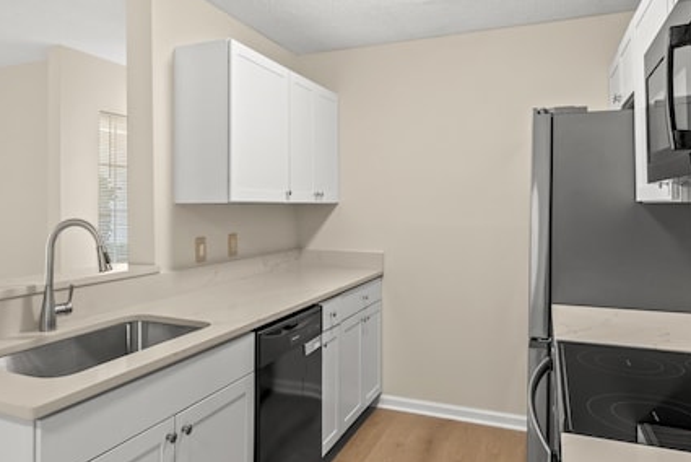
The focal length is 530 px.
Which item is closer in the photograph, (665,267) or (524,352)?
(665,267)

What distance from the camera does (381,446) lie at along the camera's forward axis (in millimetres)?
3031

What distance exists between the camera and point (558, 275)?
7.86 ft

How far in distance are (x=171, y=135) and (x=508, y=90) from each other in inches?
79.9

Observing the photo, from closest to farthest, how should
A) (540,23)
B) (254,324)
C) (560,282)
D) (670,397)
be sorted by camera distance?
1. (670,397)
2. (254,324)
3. (560,282)
4. (540,23)

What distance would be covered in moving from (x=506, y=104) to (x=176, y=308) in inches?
90.3

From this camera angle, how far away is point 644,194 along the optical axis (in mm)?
2111

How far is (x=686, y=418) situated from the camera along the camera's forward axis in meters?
1.20

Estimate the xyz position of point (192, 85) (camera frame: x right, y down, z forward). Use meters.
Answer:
(-0.74, -0.70, 2.50)

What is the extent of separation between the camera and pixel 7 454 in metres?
1.16

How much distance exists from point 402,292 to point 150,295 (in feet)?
5.71

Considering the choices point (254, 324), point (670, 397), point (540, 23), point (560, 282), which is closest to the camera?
point (670, 397)

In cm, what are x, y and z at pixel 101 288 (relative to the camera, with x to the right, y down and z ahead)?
(-98, 23, 209)

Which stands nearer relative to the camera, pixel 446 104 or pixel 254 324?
pixel 254 324

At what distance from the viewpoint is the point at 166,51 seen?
8.12 ft

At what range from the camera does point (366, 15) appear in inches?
120

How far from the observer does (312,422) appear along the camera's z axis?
8.11ft

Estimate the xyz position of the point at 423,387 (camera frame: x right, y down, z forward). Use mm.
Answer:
(492, 1004, 3548)

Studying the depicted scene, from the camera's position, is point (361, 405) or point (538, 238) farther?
point (361, 405)

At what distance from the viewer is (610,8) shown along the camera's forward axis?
3.02 m

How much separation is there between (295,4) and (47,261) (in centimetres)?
189

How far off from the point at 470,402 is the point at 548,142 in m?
1.80

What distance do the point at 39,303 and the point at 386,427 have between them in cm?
218
